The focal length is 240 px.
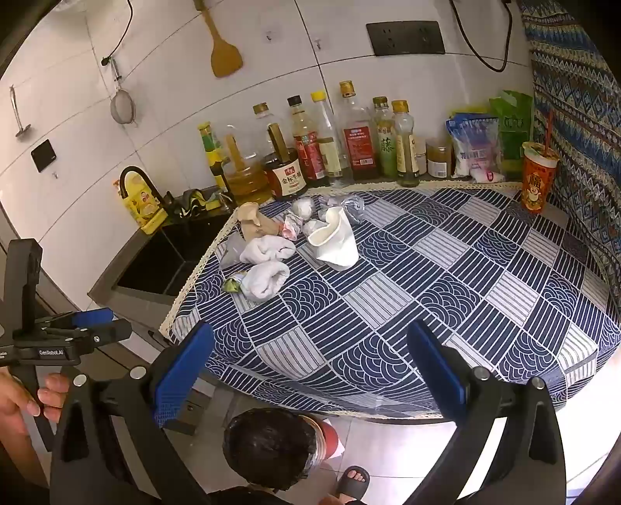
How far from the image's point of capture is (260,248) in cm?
41.1

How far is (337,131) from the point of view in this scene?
0.50 meters

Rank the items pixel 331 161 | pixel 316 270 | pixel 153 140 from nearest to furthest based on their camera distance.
1. pixel 316 270
2. pixel 331 161
3. pixel 153 140

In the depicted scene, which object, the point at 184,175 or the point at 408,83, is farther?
the point at 184,175

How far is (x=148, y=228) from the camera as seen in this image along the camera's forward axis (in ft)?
2.53

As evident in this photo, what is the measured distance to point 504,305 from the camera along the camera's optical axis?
0.798 feet

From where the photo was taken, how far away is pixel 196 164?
72.9cm

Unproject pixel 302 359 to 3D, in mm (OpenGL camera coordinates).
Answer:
(-6, -132, -291)

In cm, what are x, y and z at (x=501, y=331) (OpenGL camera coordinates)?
(25.1, -9.5, -22.3)

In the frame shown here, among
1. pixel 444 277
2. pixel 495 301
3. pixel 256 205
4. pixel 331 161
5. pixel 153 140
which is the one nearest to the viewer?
pixel 495 301

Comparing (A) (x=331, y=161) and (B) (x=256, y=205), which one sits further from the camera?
(A) (x=331, y=161)

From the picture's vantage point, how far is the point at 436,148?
1.506 ft

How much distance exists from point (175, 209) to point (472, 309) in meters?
0.95

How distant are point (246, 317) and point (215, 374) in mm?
175

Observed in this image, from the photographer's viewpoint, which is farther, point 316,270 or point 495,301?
point 316,270

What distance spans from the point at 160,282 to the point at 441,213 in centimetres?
94.4

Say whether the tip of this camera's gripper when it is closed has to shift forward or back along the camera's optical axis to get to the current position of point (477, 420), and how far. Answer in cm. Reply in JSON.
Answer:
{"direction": "back", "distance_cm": 8.4}

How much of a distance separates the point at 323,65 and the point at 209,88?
0.33m

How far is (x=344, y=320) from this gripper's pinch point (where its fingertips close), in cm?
20.2

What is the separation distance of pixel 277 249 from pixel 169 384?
1.151ft

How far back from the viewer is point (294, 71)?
45.6 cm

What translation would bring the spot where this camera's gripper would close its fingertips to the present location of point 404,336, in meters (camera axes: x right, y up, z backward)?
(0.122, -0.063, -0.145)

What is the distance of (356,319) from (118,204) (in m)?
0.92

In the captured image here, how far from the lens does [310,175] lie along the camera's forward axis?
1.960ft

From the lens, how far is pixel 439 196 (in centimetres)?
45.0

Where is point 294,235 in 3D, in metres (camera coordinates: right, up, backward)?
(-0.025, 0.043, -0.460)

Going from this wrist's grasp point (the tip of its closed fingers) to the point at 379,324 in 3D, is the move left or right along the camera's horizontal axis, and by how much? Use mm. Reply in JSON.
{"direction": "right", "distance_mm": 94}
